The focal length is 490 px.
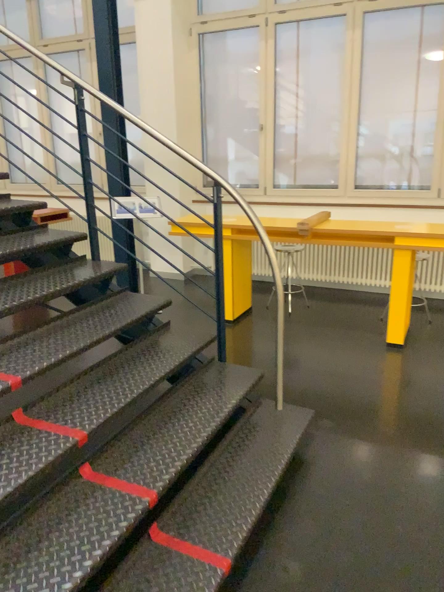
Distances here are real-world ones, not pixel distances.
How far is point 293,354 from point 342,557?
6.22 feet

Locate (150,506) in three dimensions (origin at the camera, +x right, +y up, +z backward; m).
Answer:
(-0.25, -0.75, -1.71)

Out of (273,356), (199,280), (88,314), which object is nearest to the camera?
(88,314)

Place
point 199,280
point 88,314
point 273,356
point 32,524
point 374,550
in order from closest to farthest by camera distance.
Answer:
point 32,524 < point 374,550 < point 88,314 < point 199,280 < point 273,356

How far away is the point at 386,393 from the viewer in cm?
306

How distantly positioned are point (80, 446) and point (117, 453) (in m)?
0.21

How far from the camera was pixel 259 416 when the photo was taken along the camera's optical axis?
2.61m

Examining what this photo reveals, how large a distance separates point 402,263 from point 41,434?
9.00ft

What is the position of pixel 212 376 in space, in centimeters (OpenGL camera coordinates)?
(-4, -47, -264)

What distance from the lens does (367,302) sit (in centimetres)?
477

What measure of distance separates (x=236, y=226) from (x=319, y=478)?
242 cm

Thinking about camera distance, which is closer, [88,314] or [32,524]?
[32,524]

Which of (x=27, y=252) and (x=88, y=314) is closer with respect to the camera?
(x=88, y=314)

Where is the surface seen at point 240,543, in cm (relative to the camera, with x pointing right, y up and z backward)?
(7, -97, -188)

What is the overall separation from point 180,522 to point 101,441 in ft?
1.87

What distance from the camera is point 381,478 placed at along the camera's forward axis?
231 centimetres

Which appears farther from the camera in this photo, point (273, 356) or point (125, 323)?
point (273, 356)

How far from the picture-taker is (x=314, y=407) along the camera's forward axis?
293cm

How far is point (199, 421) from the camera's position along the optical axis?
220cm

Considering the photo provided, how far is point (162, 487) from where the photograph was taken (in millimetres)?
1929

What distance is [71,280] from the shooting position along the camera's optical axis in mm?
2635

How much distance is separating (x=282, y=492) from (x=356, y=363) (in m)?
1.53

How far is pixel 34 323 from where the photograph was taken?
2.35 meters
